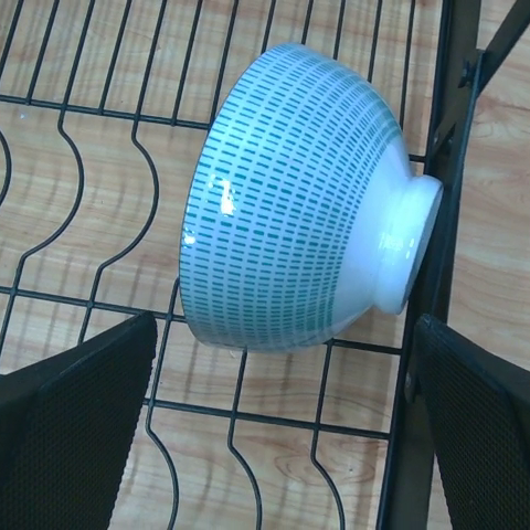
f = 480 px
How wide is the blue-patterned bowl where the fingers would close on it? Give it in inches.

2.7 inches.

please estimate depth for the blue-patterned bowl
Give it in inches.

5.1 inches.

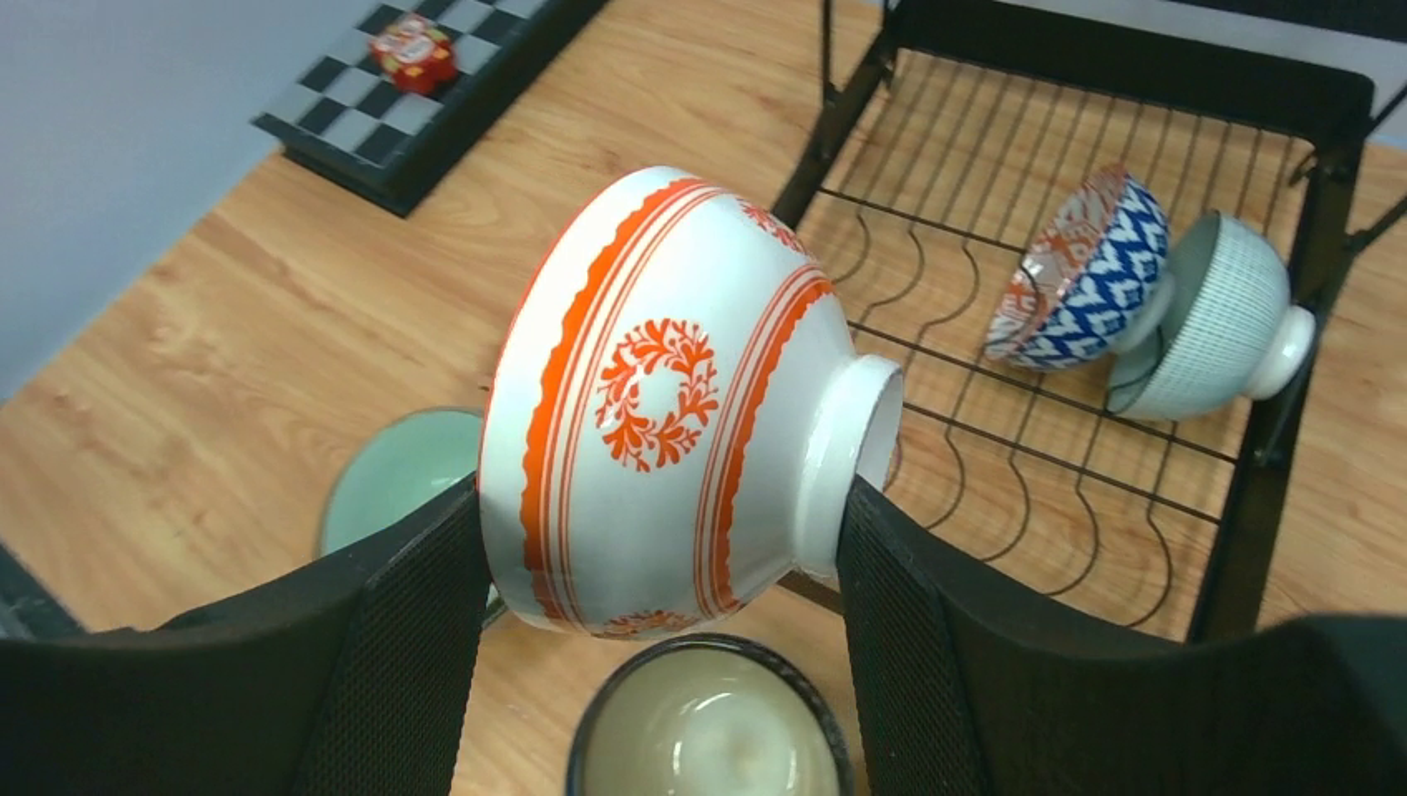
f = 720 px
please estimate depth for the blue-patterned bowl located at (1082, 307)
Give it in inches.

13.1 inches.

